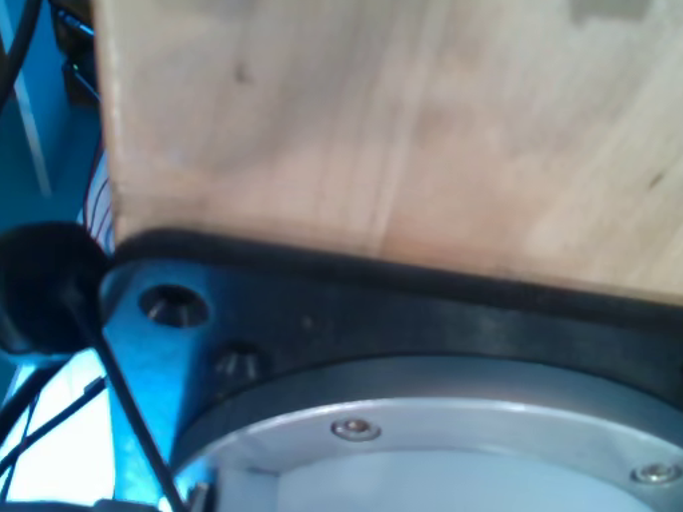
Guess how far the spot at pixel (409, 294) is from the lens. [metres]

0.131 meters

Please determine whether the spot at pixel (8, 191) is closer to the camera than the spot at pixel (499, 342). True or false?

False

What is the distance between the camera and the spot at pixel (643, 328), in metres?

0.134 meters

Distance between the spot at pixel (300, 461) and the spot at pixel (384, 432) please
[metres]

0.018 meters

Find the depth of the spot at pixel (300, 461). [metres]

0.148 meters

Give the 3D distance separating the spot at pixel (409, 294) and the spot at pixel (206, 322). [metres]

0.036 meters

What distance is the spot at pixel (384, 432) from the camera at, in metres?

0.142 meters

